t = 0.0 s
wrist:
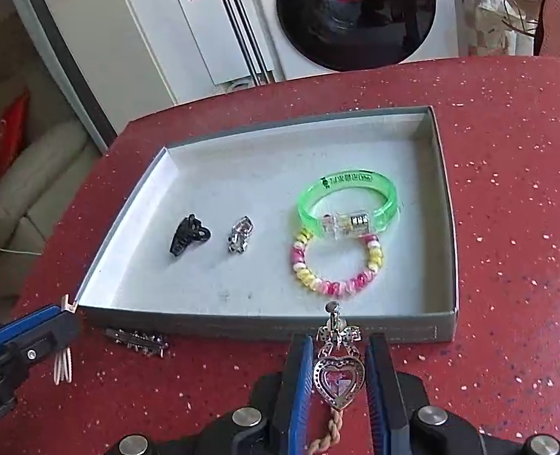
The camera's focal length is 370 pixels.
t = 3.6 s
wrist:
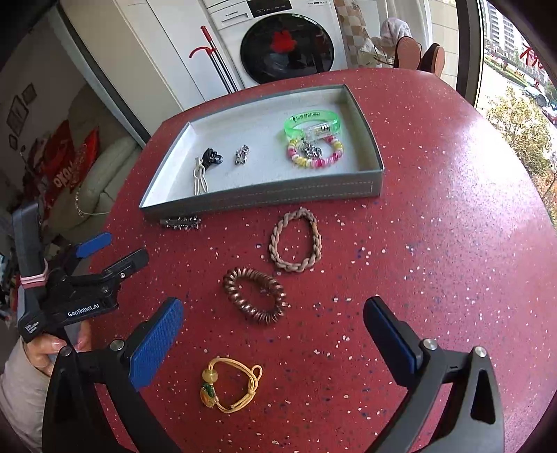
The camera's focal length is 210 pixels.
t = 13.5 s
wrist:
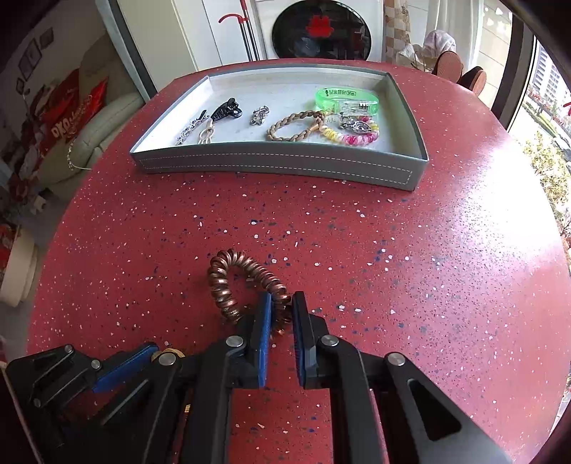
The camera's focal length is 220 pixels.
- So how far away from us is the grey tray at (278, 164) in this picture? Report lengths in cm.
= 16.9
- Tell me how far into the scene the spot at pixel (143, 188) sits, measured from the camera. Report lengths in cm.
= 20.6
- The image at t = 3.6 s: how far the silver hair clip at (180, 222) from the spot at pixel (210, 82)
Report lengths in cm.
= 116.6
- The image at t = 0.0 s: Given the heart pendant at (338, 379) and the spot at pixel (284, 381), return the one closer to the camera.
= spot at pixel (284, 381)
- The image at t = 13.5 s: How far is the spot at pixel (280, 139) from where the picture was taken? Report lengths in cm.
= 18.7
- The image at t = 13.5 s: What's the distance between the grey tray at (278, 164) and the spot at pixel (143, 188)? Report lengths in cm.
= 15.6
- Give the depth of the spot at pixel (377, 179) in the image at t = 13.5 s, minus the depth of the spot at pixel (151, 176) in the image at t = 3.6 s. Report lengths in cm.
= -20.1
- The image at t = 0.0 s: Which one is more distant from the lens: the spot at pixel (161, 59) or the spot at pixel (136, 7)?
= spot at pixel (161, 59)
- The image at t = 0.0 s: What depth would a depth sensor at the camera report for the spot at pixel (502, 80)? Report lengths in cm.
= 36.4
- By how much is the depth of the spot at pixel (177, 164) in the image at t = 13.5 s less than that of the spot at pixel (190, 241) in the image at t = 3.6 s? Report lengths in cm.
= 4.4
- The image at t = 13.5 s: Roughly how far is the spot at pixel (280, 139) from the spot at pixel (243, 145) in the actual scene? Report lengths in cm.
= 4.7
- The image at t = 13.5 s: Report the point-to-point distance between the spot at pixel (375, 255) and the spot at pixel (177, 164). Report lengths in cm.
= 19.5
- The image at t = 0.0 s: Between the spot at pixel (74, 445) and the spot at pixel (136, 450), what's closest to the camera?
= spot at pixel (136, 450)
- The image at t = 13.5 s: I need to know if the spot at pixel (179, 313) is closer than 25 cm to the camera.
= yes
